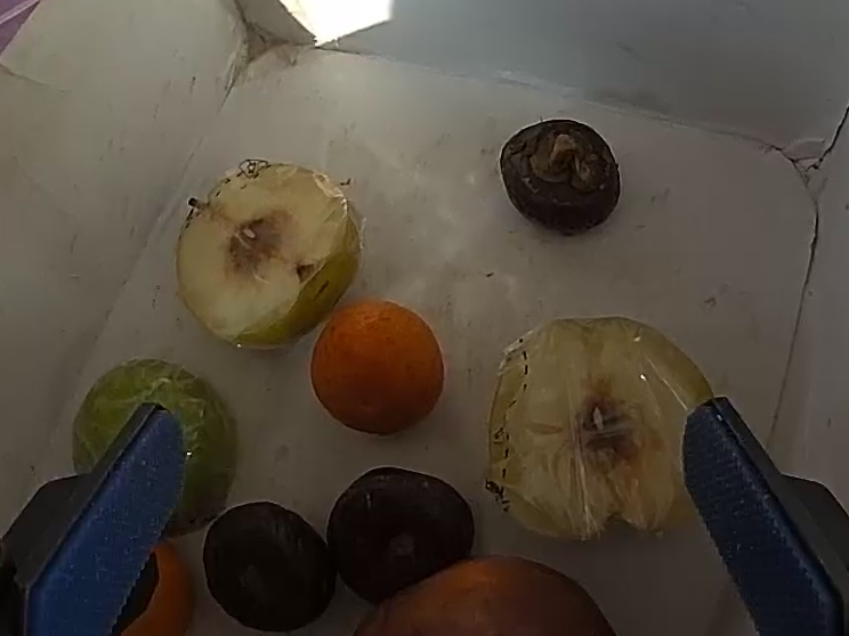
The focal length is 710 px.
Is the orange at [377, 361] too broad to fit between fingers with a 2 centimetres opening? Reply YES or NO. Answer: YES
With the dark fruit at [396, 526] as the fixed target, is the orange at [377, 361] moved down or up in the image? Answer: down
